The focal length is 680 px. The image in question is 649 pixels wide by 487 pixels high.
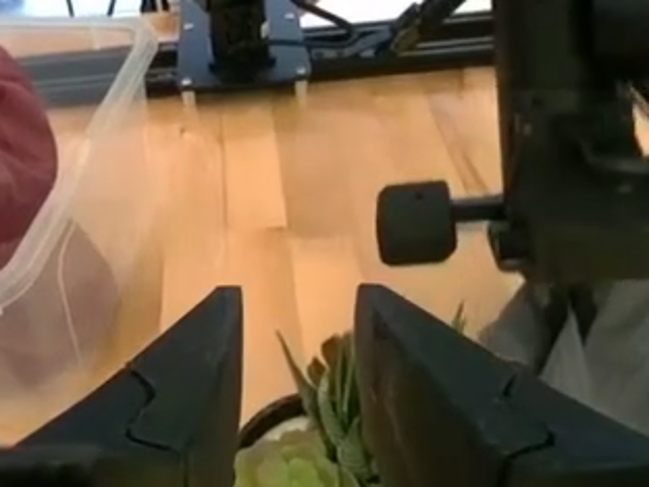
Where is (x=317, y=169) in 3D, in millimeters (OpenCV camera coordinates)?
(-8, -61, 558)

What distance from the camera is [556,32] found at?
11.20 inches

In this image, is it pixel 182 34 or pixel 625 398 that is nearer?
pixel 625 398

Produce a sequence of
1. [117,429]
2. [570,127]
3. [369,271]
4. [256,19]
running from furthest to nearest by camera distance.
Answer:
[256,19] → [369,271] → [570,127] → [117,429]

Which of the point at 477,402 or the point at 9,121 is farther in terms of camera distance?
the point at 9,121

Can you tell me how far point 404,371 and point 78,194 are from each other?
0.953 ft

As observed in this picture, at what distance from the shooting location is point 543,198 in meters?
0.305

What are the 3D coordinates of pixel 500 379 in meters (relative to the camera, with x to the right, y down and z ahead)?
(0.019, 0.015, 0.077)

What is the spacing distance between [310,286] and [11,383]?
203mm

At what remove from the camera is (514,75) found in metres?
0.301

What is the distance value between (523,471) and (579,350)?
0.340 m

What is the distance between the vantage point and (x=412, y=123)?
1.968 feet

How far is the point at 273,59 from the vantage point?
2.052 feet

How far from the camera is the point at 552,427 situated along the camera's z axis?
0.067m

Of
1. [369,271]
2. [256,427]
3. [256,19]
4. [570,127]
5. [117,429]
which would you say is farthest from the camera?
[256,19]

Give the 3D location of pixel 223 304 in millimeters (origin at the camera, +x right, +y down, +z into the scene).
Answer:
(-15, 9, 96)

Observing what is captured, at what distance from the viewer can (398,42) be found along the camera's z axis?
635 mm

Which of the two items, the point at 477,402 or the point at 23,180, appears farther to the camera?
the point at 23,180

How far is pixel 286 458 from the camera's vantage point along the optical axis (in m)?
0.307

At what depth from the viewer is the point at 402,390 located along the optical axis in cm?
8.6

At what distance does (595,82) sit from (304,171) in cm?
29.4

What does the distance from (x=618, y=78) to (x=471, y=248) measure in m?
0.222

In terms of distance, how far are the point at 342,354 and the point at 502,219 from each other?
0.104 m
